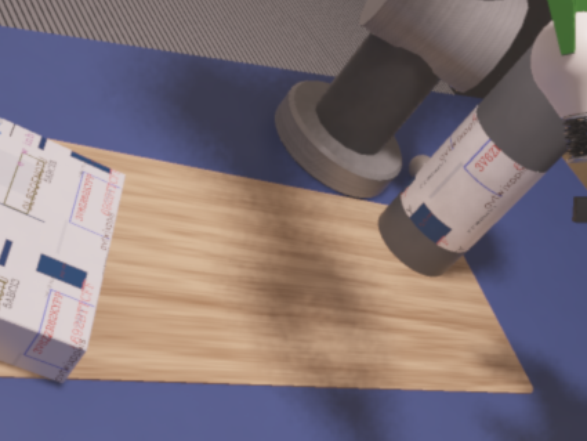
**Question:** In this picture, how far from the camera is point column 446, row 213? Round it.
**Answer:** 88 cm

**Question:** What's the distance from my viewpoint to the box located at column 24, row 255? Round it.
**Answer:** 61 cm

**Question:** Is the bulb located at column 582, row 82 further back in the scene than the bottle located at column 484, row 166? Return a boolean.
**Answer:** False

**Question:** Which one is less deep in the scene, point column 144, row 67 or point column 108, row 208?
**Answer:** Point column 108, row 208

**Question:** Nearer to camera: point column 520, row 333, or point column 151, row 183?
**Answer:** Point column 151, row 183

**Question:** Camera distance of point column 474, row 159? Round it.
**Answer:** 85 cm

